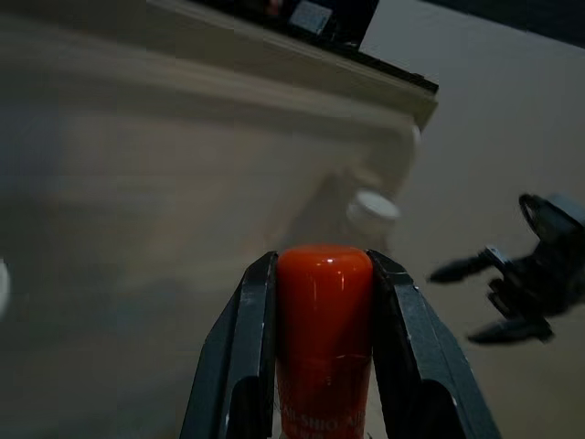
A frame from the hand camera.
How far away from the viewer does the orange-capped bottle at pixel [324, 312] sit?
Answer: Approximately 8.5 cm.
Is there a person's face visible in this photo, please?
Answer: No, there is no face visible in the photo.
What's the depth of the spot at [244, 360] in this frame?
Answer: 6.7 cm, roughly.
Tell me the distance between the camera and the spot at [472, 403].
Answer: The depth is 6.0 cm.
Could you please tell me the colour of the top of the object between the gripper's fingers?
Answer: Red-orange
what is distance between the spot at [339, 327] and the orange-capped bottle at pixel [324, 312]
Answer: My estimate is 0.5 cm.
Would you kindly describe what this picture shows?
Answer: In a dimly lit scene, a dark gripper holds a red-orange topped container in front of a pale surface, with a blurry white cylindrical object behind it and another dark gripper-like device at the right.
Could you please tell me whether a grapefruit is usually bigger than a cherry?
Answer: Yes, a grapefruit is usually much bigger than a cherry.
